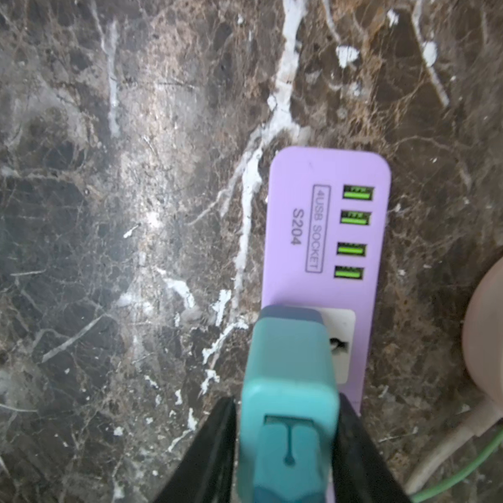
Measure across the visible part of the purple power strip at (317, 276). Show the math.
Physical size ≈ 4.8 cm
Edges: (263, 270), (376, 283)
Size in the image = √((376 − 263)² + (283 − 270)²) = 114 px
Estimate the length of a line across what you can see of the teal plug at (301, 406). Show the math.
Physical size ≈ 2.7 cm
Edges: (241, 403), (338, 409)
Size in the image = √((338 − 241)² + (409 − 403)²) = 97 px
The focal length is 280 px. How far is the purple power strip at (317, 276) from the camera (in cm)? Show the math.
Distance from the camera = focal length × physical size / size in the image = 280 × 4.8 / 114 = 11.8 cm
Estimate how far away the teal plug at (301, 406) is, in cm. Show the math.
Distance from the camera = focal length × physical size / size in the image = 280 × 2.7 / 97 = 7.8 cm
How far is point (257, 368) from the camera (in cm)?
8.2
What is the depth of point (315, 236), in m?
0.12
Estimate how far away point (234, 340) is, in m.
0.16
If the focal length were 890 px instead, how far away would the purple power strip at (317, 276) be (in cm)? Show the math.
Distance from the camera = focal length × physical size / size in the image = 890 × 4.8 / 114 = 37.5 cm
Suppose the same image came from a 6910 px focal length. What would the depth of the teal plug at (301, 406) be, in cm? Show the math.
Distance from the camera = focal length × physical size / size in the image = 6910 × 2.7 / 97 = 192.3 cm
